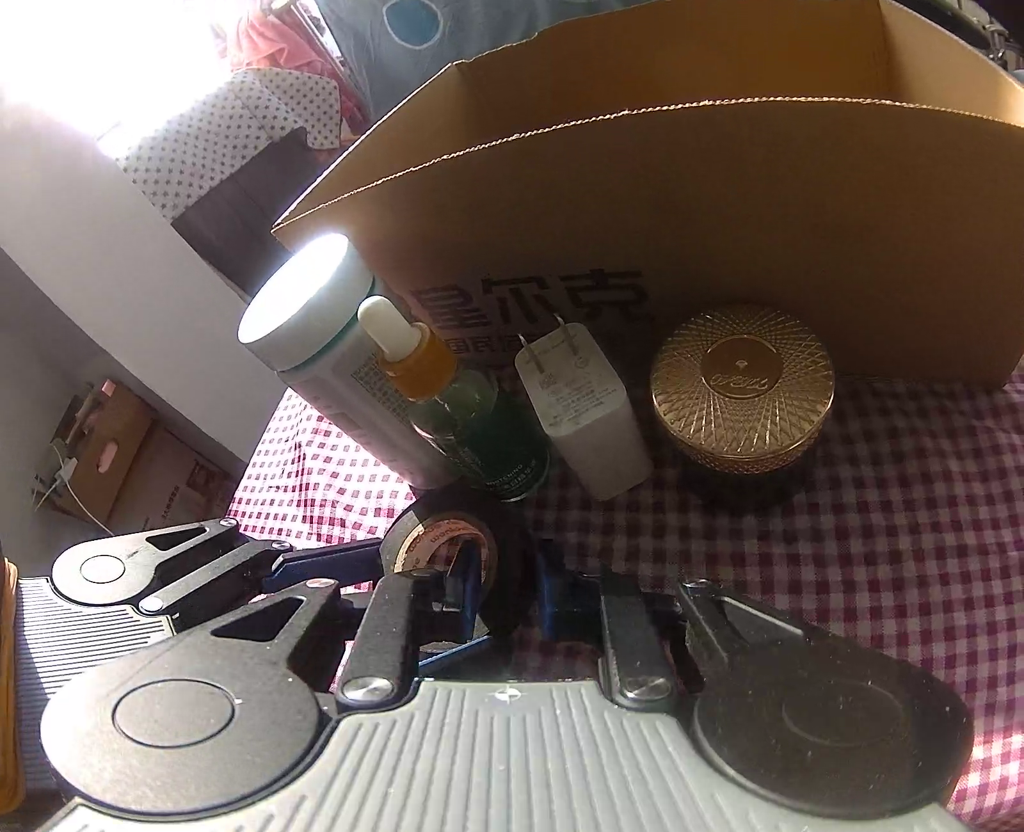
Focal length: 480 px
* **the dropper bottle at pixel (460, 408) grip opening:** 2.6 centimeters
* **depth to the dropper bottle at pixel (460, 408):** 14.5 centimeters
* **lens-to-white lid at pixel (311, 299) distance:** 12.7 centimeters
